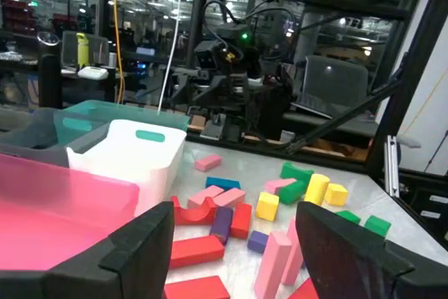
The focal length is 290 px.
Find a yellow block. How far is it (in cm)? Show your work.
Position in the image: (268, 202)
Endpoints: (263, 218), (270, 194)
Apparent span = sqrt((270 - 263)**2 + (218 - 194)**2) = 25 px
Real span ~ 3.9 cm
Distance from the camera = focal length * real span / apparent span = 290 * 3.9 / 25 = 45.2 cm
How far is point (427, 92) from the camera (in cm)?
236.4
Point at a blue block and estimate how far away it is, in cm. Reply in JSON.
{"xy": [258, 238], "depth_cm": 38.8}
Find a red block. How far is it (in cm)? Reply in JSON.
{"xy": [194, 297], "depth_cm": 27.3}
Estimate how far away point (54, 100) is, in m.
1.580
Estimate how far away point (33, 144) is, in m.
0.529
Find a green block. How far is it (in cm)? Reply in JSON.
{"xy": [378, 223], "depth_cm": 43.1}
